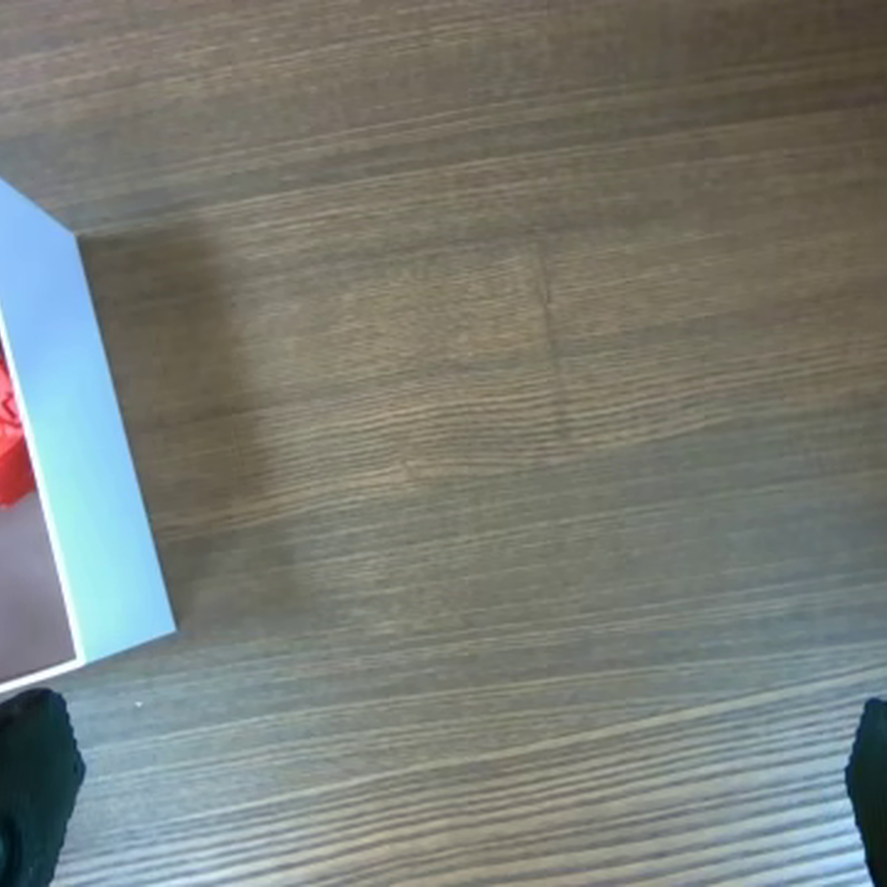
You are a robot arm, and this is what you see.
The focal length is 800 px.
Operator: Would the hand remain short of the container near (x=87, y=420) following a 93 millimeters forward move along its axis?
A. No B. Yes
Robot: B
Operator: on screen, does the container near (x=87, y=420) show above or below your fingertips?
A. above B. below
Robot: A
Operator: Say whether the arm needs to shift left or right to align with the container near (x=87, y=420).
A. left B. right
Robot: A
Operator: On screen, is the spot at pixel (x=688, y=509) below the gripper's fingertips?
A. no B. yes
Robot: A
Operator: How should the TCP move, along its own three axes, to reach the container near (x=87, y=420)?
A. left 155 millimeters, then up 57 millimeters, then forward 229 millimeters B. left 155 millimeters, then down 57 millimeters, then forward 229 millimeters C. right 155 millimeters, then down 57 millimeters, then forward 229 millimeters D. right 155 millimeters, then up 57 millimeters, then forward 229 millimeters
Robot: B
